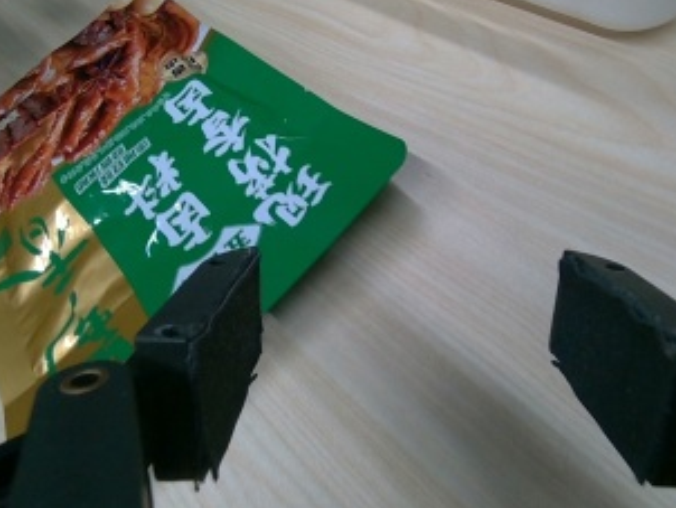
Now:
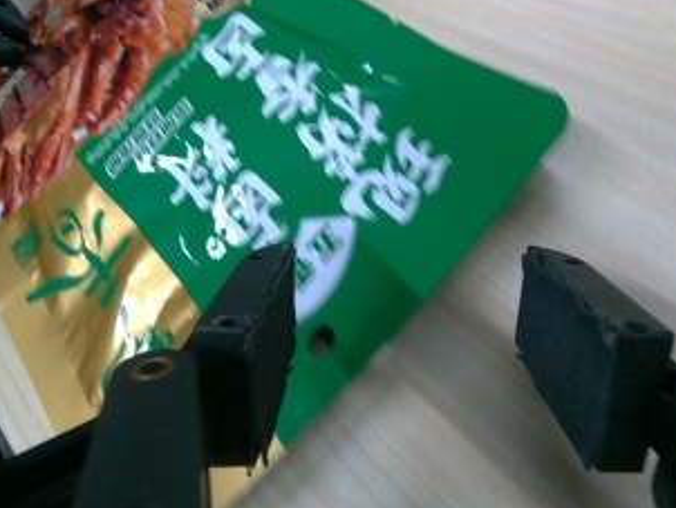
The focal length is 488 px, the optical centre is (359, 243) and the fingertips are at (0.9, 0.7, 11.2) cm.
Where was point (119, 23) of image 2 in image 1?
[102, 82]
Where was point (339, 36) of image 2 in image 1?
[267, 99]
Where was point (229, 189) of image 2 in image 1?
[171, 204]
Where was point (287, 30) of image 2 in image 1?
[230, 93]
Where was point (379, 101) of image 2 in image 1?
[290, 145]
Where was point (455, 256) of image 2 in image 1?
[324, 250]
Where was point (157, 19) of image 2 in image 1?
[133, 80]
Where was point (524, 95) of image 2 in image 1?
[395, 144]
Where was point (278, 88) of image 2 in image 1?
[218, 133]
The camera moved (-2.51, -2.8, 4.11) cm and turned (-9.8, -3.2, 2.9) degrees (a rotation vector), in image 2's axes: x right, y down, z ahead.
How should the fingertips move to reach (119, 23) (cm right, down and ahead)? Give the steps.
Match in image 1: (102, 82)
Lens distortion: small
Corrected for the turn = (102, 82) rotated by (9.8, 3.2, -2.9) degrees = (109, 3)
Disparity in y = 3 - 23 = -20 px
Pixels from centre = 3 - 243 = -240 px
Depth = (focal length * move down - pixels from centre * move ahead) / disparity = (488 * (-2.8) - (-240) * 4.11) / (-20) = (-1366.4 - (-986.4)) / (-20) = -380 / (-20) = 19.0 cm
Right of the camera ≈ -9.4 cm
Down from the camera ≈ -8.7 cm
From the fingertips = (right, down, depth) - fingertips = (-9.4, -8.7, 19.0) - (0.9, 0.7, 11.2) = (-10.3, -9.4, 7.8) cm
If I closed now, would that point be between the fingertips? no
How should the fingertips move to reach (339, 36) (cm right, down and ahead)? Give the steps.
Match in image 1: (267, 99)
Lens distortion: small
Corrected for the turn = (267, 99) rotated by (9.8, 3.2, -2.9) degrees = (280, 9)
Disparity in x = 280 - 339 = -59 px
Pixels from centre = 280 - 359 = -79 px
Depth = (focal length * move right - pixels from centre * move ahead) / disparity = (488 * (-2.51) - (-79) * 4.11) / (-59) = (-1224.88 - (-324.69)) / (-59) = -900.19 / (-59) = 15.3 cm
Right of the camera = (x - centre x) * depth / focal length = (339 - 359) * 15.3 / 488 = -0.6 cm
Down from the camera = (y - centre y) * depth / focal length = (36 - 243) * 15.3 / 488 = -6.5 cm
From the fingertips = (right, down, depth) - fingertips = (-0.6, -6.5, 15.3) - (0.9, 0.7, 11.2) = (-1.5, -7.2, 4.1) cm
If I closed now, would that point be between the fingertips? no
